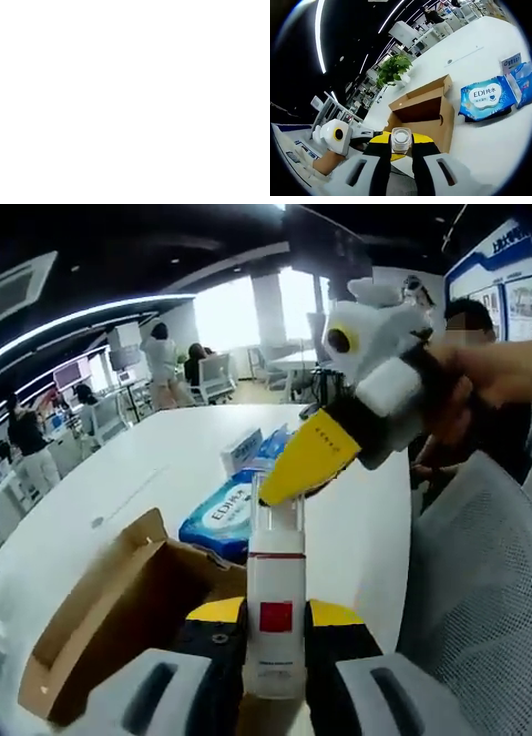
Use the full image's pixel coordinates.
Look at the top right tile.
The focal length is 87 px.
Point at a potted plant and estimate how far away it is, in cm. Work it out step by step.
Position in the image: (393, 70)
Endpoints: (377, 70), (407, 70)
Span in the image = 407 - 377 = 30 px
Physical span ≈ 25.9 cm
Depth = focal length · physical span / span in the image = 87 · 25.9 / 30 = 75.1 cm
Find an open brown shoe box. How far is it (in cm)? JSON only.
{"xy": [422, 118], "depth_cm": 35.5}
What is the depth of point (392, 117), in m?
0.429
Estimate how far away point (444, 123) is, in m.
0.189
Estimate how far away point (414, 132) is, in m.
0.344
